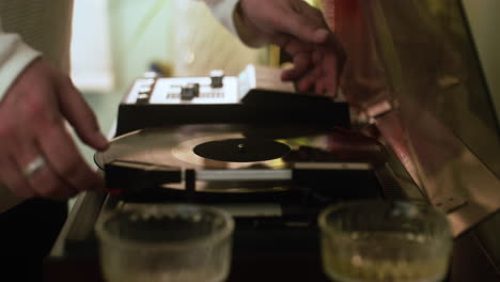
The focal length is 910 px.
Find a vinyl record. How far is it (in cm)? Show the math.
Pixel: (236, 150)
Endpoints: (95, 156), (377, 150)
Size in the image = sqrt((377 - 95)^2 + (156 - 150)^2) = 282 px
Actual size: about 30.0 cm
Depth = focal length * actual size / size in the image = 910 * 30.0 / 282 = 96.8 cm
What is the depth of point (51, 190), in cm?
79.7
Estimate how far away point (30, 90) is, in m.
0.793
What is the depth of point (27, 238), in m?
1.113
